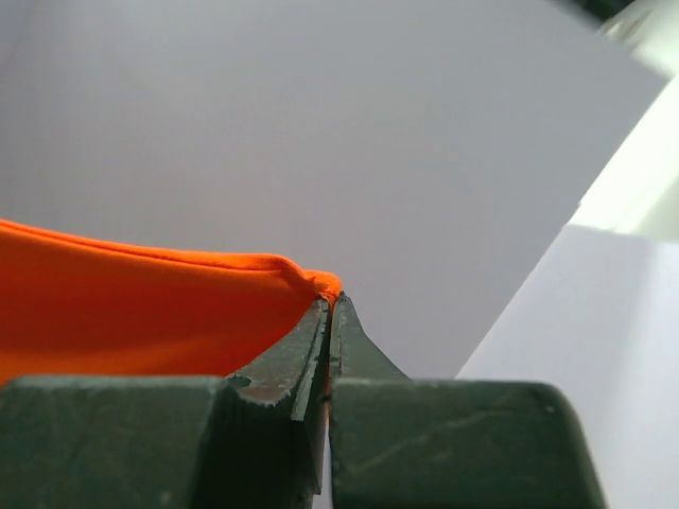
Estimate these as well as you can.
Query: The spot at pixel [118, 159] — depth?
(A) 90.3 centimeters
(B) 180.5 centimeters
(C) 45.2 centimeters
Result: A
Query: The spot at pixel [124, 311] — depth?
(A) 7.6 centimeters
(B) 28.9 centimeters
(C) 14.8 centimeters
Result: C
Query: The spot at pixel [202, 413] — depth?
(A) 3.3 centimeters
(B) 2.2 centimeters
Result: A
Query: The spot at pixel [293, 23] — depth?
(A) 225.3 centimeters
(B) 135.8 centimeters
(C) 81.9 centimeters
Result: C
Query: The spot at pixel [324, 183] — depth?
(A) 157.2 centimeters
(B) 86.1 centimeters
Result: B
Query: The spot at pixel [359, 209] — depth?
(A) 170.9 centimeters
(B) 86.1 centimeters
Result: B
